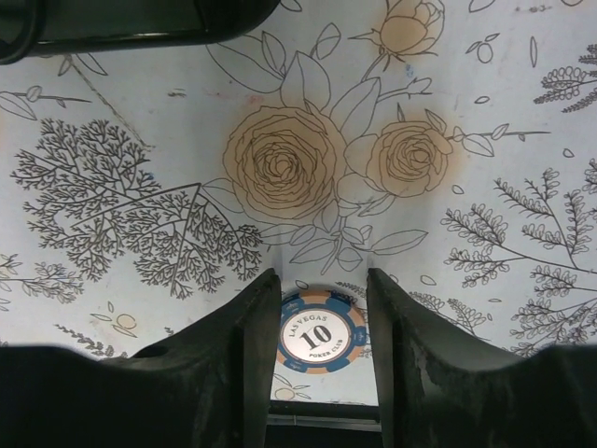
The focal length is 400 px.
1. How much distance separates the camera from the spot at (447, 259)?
14.6 cm
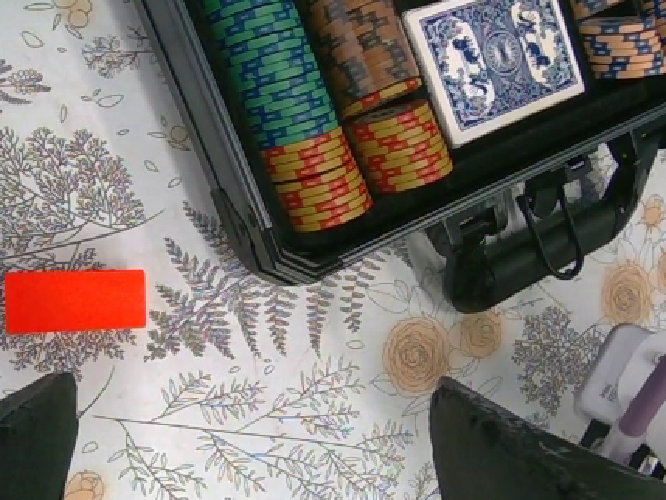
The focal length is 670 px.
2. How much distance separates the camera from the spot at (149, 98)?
28.8 cm
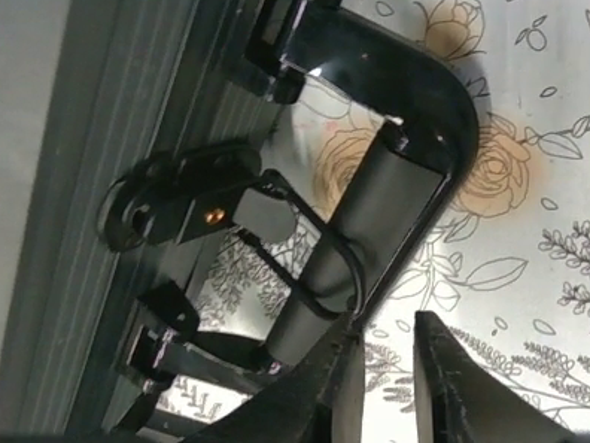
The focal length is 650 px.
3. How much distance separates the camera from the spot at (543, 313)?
17.6 cm
